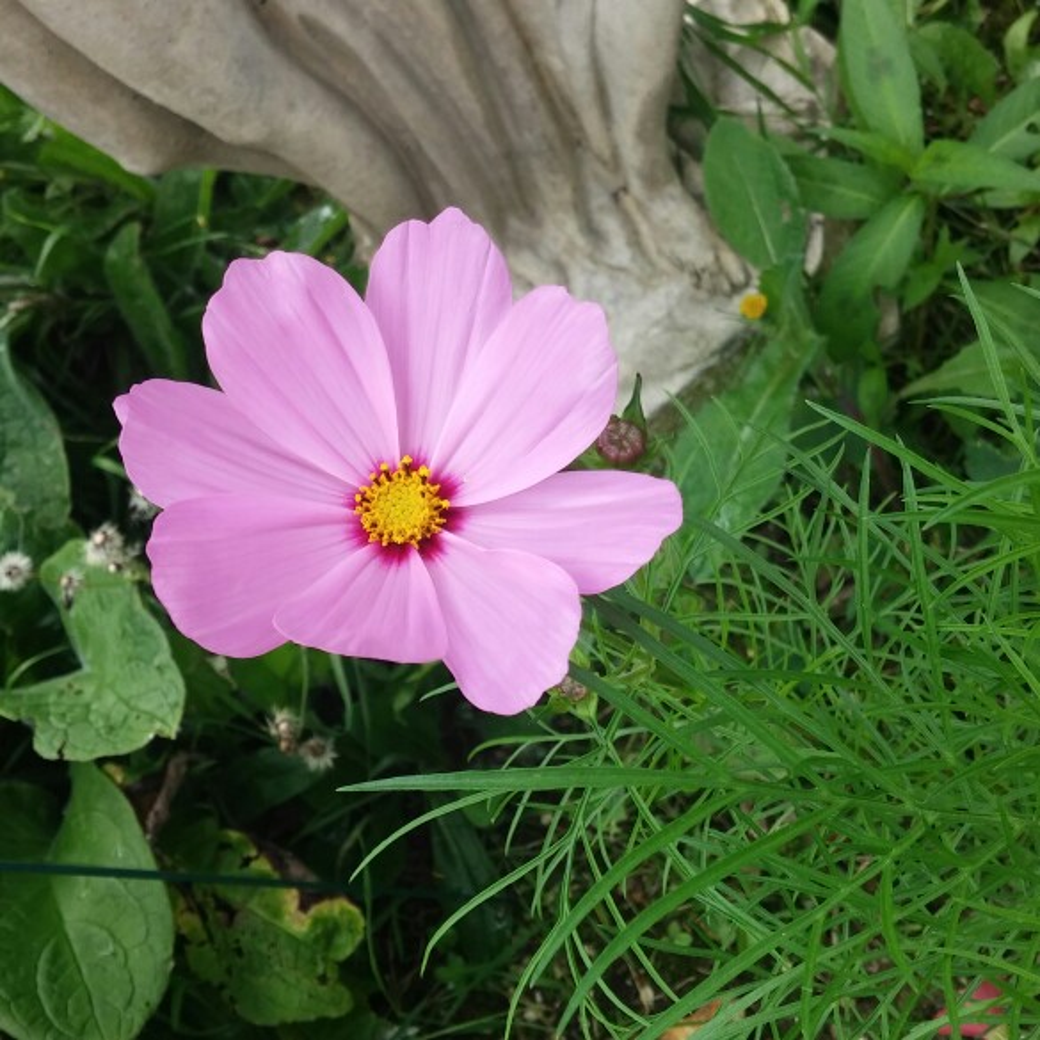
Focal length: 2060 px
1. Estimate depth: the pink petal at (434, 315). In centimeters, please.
Approx. 27.1 cm.
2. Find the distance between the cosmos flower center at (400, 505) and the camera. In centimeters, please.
Approx. 27.1 cm.
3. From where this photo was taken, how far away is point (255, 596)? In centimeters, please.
Approx. 26.0 cm.
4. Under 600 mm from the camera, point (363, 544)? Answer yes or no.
Yes.
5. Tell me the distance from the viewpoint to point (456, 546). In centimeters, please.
Approx. 27.2 cm.
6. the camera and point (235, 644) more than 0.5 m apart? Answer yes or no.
No.
